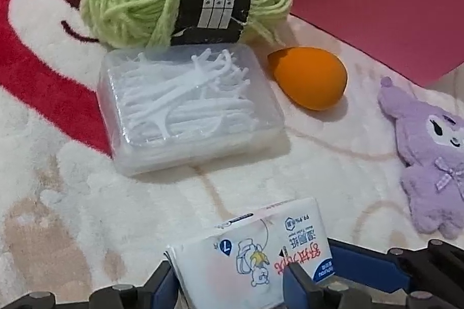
### What's the minimum gripper opening that fits around the smaller white tissue pack?
Approximately 4.2 centimeters.

### What is the true 3D distance from the orange ball at x=310, y=76 to the smaller white tissue pack at x=228, y=271?
Approximately 13.7 centimeters.

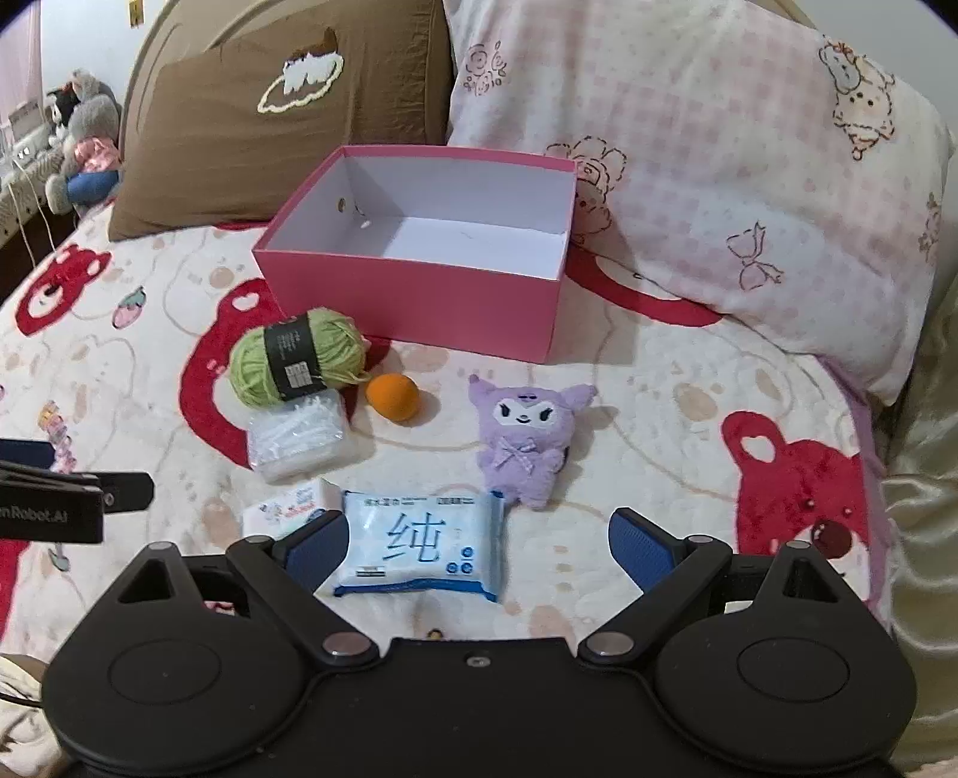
### What's the minimum gripper opening that fits around the small orange?
Approximately 4.7 centimeters.

### What is the true 3D distance from the pink box at x=430, y=244 to the small orange at x=390, y=392?
Approximately 23.3 centimeters.

